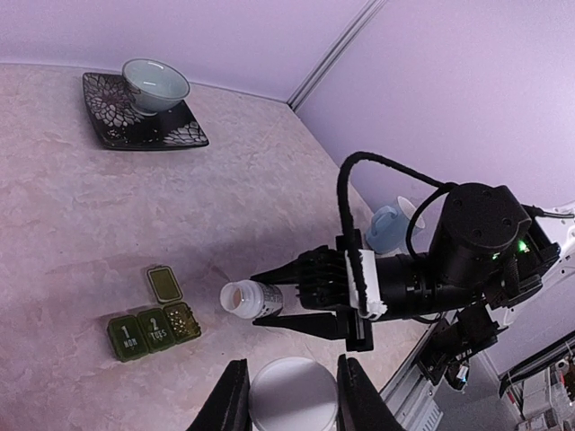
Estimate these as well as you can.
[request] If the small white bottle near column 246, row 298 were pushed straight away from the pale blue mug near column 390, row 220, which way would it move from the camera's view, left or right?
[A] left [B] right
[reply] [A]
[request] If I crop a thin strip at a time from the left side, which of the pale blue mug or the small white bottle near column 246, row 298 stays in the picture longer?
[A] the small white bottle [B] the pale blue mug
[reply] [B]
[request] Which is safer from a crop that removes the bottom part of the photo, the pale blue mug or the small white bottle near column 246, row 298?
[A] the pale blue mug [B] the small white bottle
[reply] [A]
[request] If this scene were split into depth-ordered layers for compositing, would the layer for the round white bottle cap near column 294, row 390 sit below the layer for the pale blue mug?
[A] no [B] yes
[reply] [A]
